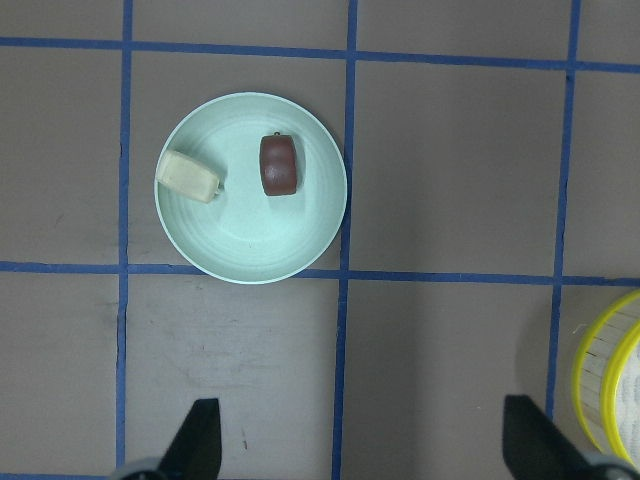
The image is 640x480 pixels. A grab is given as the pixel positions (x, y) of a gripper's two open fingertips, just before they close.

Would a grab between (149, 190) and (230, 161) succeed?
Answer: No

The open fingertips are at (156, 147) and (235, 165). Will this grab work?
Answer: No

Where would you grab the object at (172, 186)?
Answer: [[176, 202], [201, 151]]

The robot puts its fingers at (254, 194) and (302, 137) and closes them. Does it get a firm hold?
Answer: Yes

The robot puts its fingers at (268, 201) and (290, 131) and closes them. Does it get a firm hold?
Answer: Yes

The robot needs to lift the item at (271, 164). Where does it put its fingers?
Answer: [[252, 166], [306, 166]]

